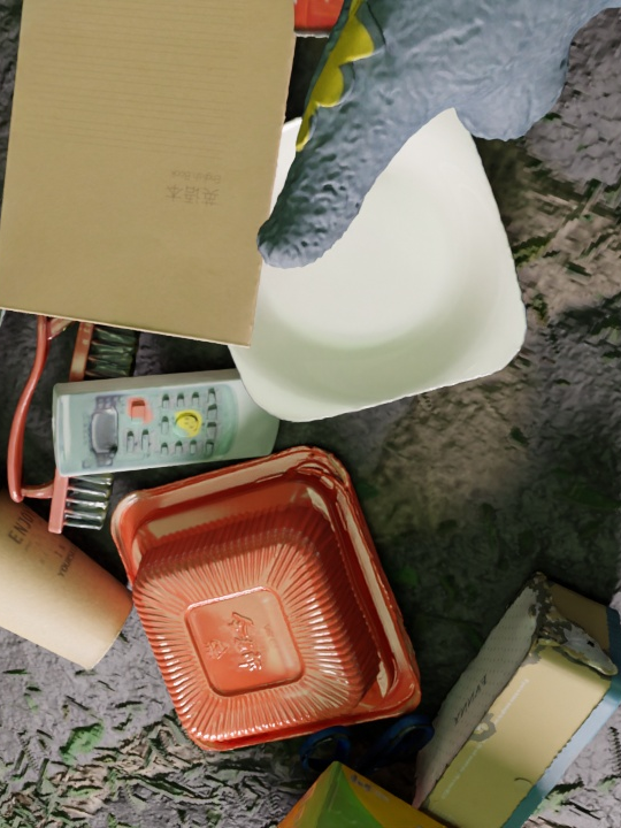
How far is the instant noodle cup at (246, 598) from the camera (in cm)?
65.3
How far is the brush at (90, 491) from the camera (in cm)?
65.3
